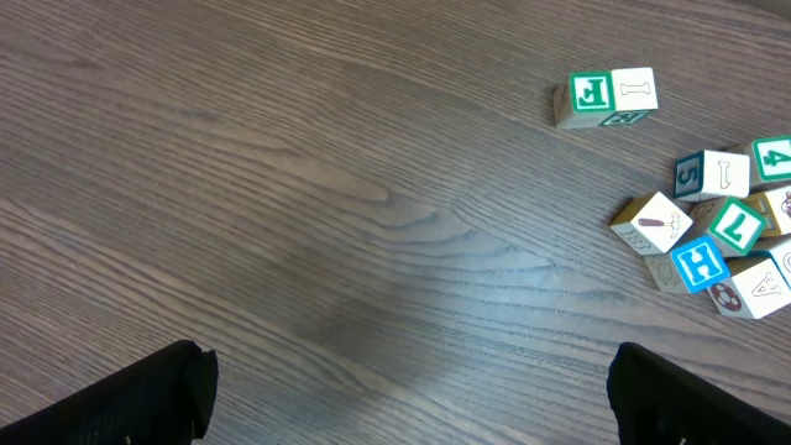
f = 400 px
Question for the scene: gripper goes 3.4 in ahead in its facing direction — is the pale wooden cube at (x=651, y=223) still beyond it?
Answer:
yes
Does reaching the pale wooden cube at (x=651, y=223) mean moving the hand left or right?
Answer:
right
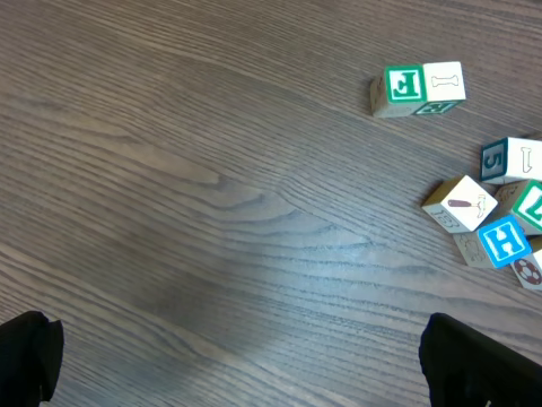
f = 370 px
Question for the scene: gripper goes 10 in ahead in its facing direction — is the pale wooden cube at (x=460, y=204) still beyond it?
Answer:
no
Does reaching the pale wooden cube at (x=460, y=204) mean moving the hand left or right?
Answer:
right
